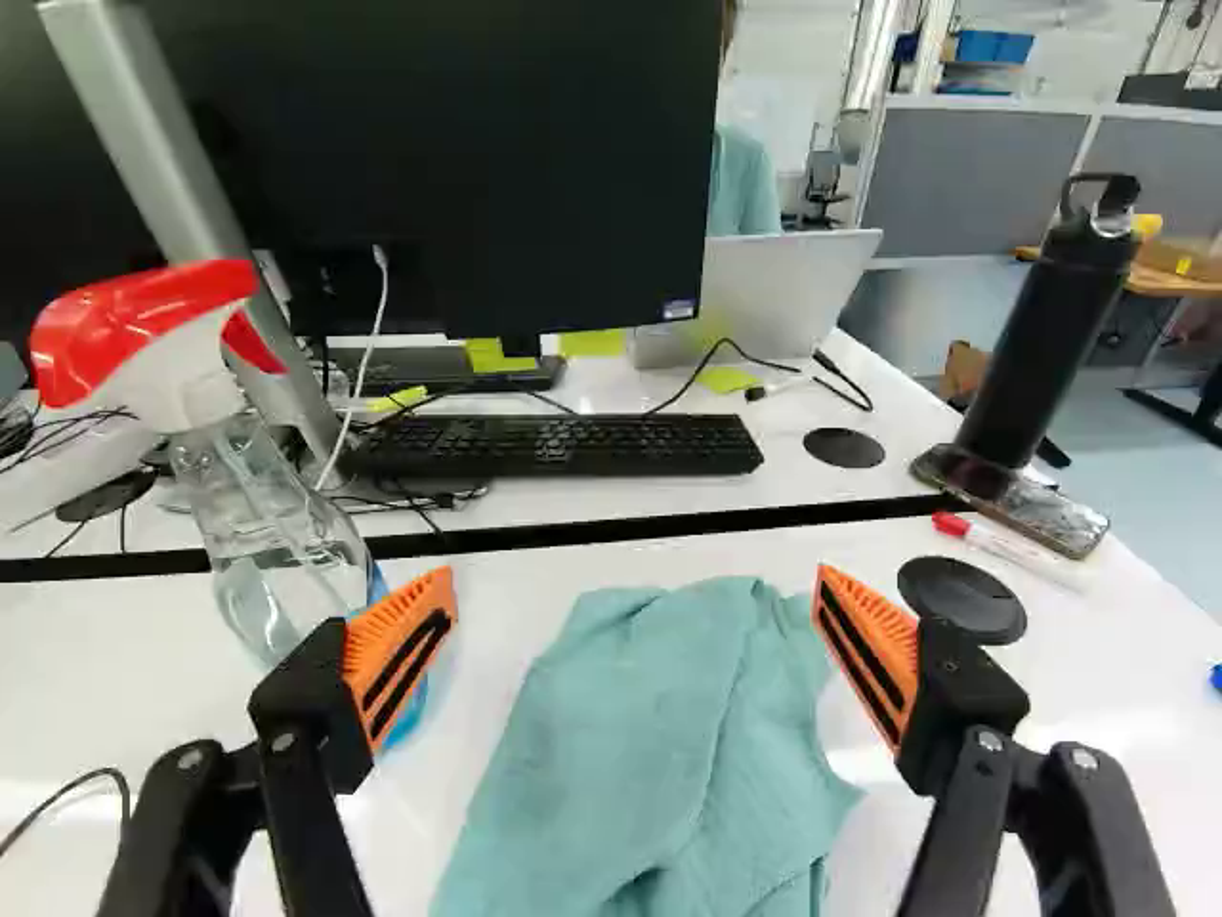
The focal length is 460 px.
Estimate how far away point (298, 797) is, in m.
0.092
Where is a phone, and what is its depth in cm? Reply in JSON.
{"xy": [1066, 526], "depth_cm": 41.0}
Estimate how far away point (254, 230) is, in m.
0.388
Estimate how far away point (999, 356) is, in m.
0.456
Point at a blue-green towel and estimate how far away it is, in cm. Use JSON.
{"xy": [659, 782], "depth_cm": 23.4}
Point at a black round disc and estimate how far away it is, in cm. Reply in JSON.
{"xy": [944, 587], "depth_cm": 36.8}
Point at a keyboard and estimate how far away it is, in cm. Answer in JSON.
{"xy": [482, 447], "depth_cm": 48.4}
